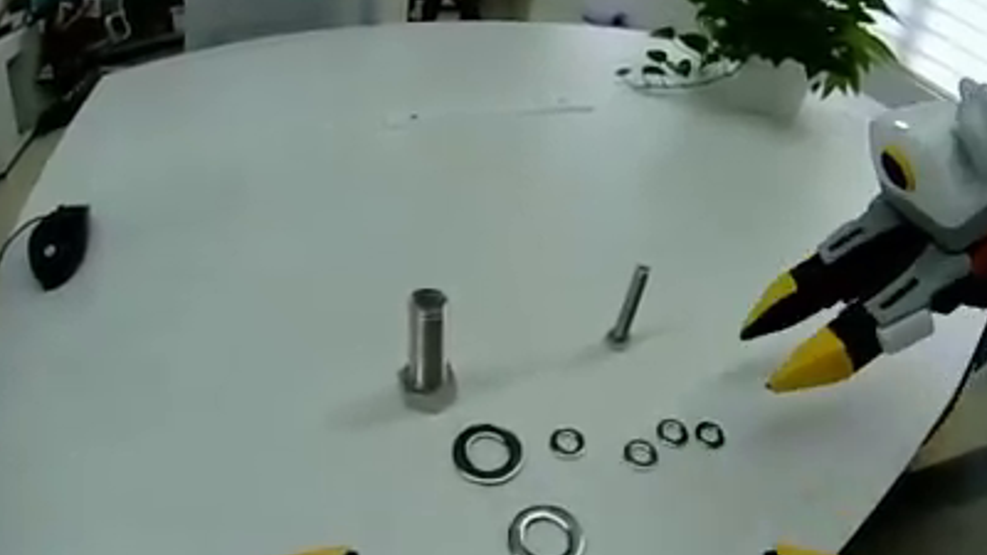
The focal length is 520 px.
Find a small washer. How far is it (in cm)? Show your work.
Location: (467, 435)
Opposite edges: (452, 455), (521, 455)
Span in pixels = 521 - 452 = 69 px
Physical span ≈ 3.6 cm
Distance = focal length · physical span / span in pixels = 520 · 3.6 / 69 = 27.1 cm
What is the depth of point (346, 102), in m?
0.583
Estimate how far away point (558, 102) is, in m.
0.679
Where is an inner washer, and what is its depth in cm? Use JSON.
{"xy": [539, 514], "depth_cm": 24.4}
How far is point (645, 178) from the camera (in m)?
0.537
